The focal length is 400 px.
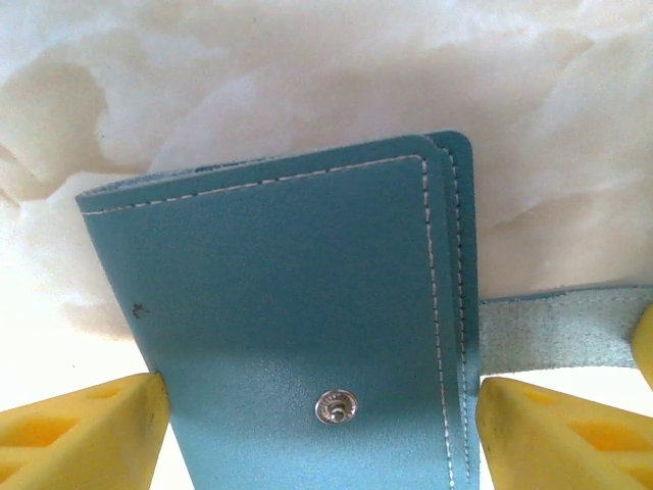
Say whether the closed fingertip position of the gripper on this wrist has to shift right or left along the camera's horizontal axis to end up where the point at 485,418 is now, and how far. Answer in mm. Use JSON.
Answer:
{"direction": "right", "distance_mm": 37}

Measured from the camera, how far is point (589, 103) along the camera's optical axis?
0.079 metres

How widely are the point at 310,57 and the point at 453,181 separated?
3.7 cm

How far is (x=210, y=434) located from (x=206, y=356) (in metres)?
0.023

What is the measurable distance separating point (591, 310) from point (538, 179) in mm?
36

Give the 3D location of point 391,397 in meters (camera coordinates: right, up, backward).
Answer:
(0.016, -0.033, -0.088)

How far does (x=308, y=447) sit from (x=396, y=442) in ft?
0.068

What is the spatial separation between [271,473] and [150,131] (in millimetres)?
86

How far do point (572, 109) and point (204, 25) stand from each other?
75mm

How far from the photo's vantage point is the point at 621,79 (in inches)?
3.02

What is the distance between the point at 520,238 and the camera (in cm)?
9.0

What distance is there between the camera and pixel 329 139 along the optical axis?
0.279 feet

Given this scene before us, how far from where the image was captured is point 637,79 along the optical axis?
7.6 cm

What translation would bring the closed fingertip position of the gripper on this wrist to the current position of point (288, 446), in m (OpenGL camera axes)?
(-0.008, -0.013, -0.002)

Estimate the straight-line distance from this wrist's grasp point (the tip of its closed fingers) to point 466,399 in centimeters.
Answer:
3.4

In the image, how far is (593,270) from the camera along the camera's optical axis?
9.1 cm

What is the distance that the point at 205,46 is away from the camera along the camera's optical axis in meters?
0.080

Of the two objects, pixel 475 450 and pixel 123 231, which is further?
pixel 475 450

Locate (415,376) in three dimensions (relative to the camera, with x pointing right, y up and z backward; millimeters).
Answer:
(20, -27, -85)

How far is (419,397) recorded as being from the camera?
8.8 centimetres

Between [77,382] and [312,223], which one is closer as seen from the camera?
[312,223]

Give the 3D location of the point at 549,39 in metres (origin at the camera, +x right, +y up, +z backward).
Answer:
(0.044, 0.040, -0.075)

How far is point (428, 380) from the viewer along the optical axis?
86mm

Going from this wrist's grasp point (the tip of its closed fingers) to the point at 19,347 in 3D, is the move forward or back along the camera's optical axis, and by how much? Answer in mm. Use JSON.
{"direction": "forward", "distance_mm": 19}
